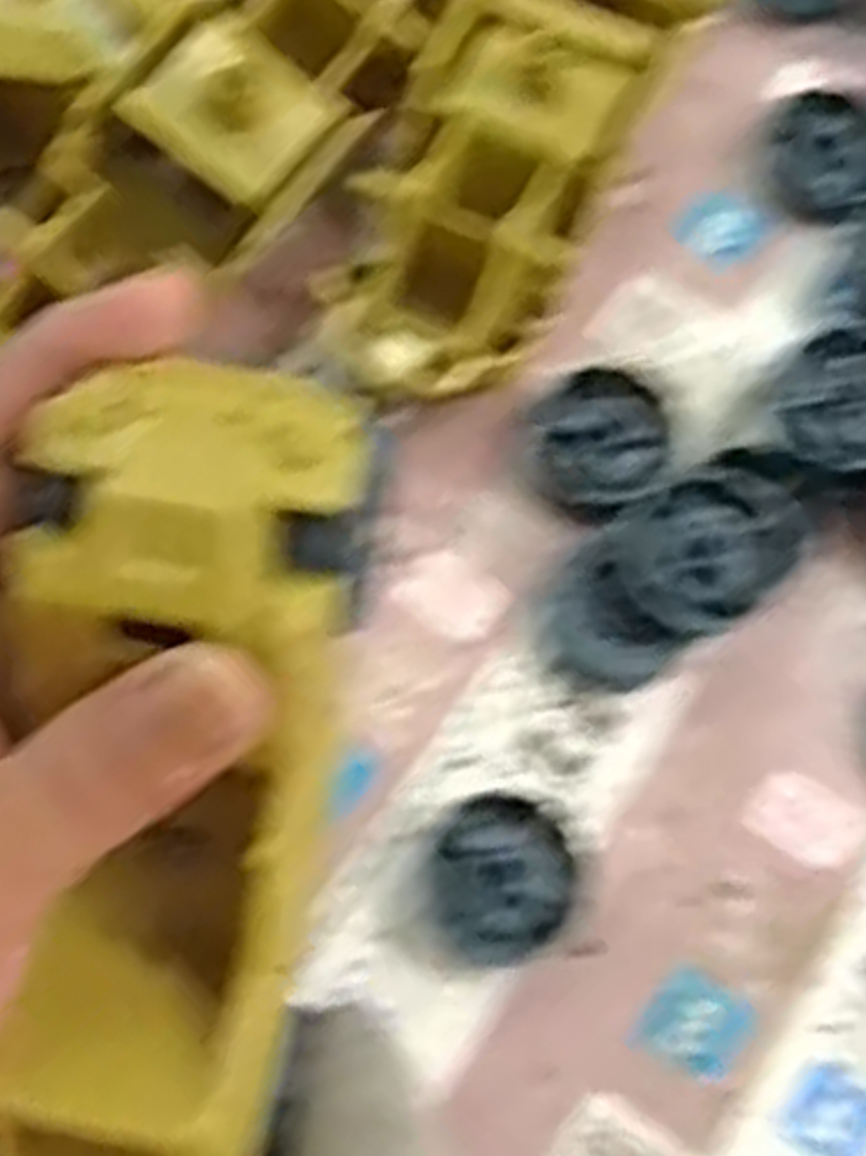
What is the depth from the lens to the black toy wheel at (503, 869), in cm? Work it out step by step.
Edges: (500, 792), (500, 968)
True span parallel to the image plane: about 4.2 cm
Span in the image = 968 - 792 = 176 px
Focal length: about 1570 px
Depth = focal length * true span / span in the image = 1570 * 4.2 / 176 = 37.5 cm
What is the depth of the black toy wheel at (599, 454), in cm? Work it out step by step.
Edges: (596, 366), (596, 522)
True span parallel to the image plane: about 4.1 cm
Span in the image = 522 - 366 = 156 px
Depth = focal length * true span / span in the image = 1570 * 4.1 / 156 = 41.3 cm
